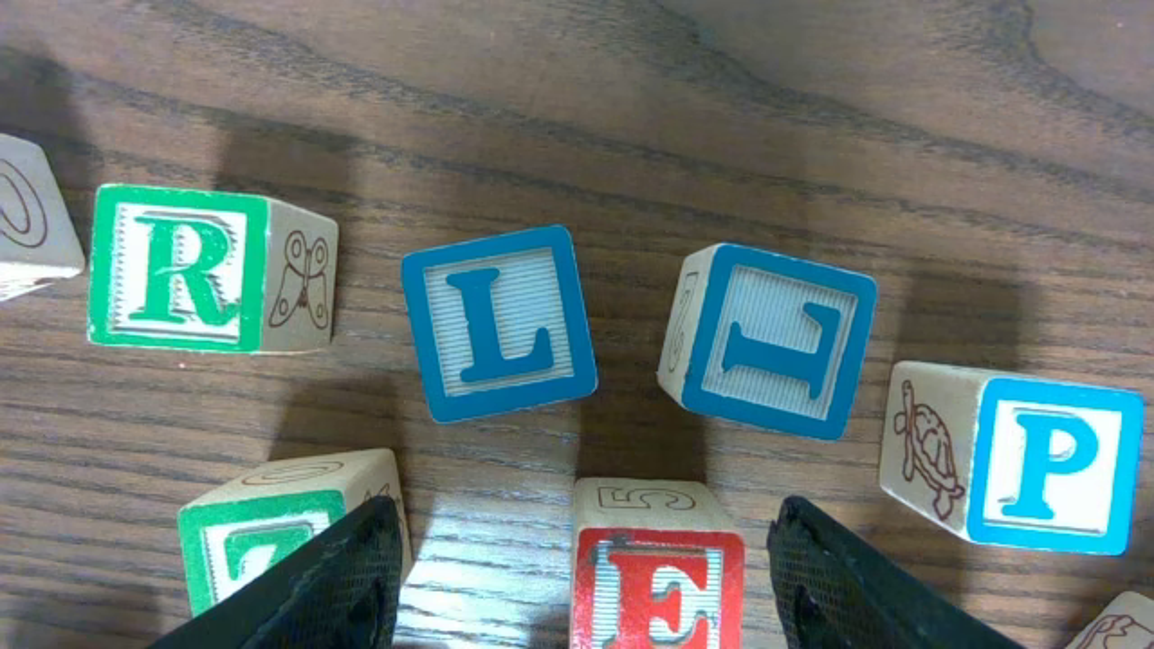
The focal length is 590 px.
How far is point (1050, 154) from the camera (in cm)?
13.2
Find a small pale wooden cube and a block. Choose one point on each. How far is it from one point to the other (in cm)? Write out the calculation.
Small pale wooden cube: at (42, 258), depth ~ 11.8 cm
Block: at (1007, 444), depth ~ 10.3 cm
Offset across the image ~ 18.9 cm
Depth offset = 11.8 - 10.3 = 1.5 cm
Distance = sqrt(offset across the image**2 + depth offset**2) = sqrt(18.9**2 + 1.5**2) = 19.0 cm
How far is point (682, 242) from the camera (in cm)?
13.2
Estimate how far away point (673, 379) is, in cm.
11.4
